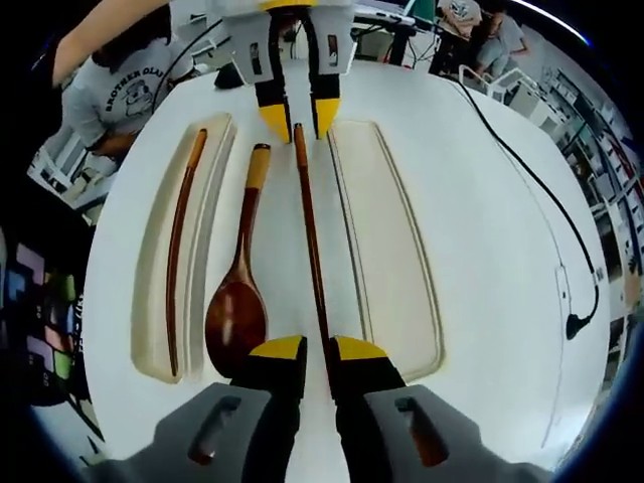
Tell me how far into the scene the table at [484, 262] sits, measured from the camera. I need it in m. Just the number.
0.140
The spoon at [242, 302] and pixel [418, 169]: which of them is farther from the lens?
pixel [418, 169]
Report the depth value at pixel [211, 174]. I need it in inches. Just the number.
6.4
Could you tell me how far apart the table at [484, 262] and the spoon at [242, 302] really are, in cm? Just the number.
18.8
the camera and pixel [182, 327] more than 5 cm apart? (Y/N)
Y
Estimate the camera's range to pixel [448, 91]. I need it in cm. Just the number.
27.0
